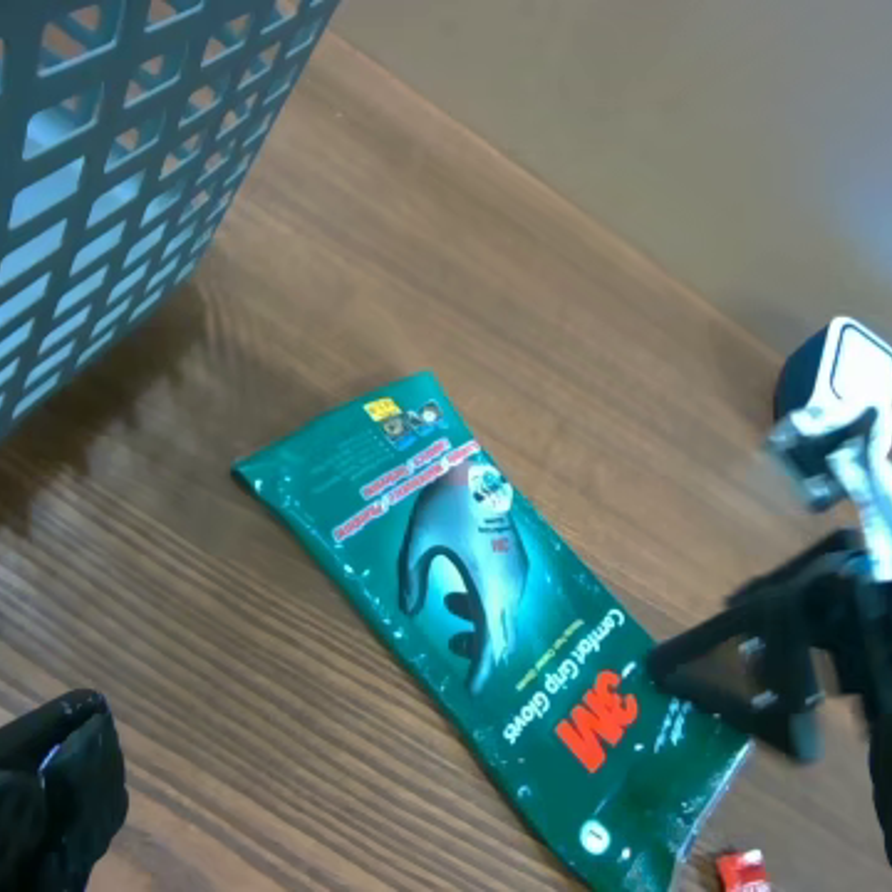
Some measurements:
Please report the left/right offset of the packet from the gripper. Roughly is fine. Left 2 cm
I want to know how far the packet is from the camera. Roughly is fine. 42 cm
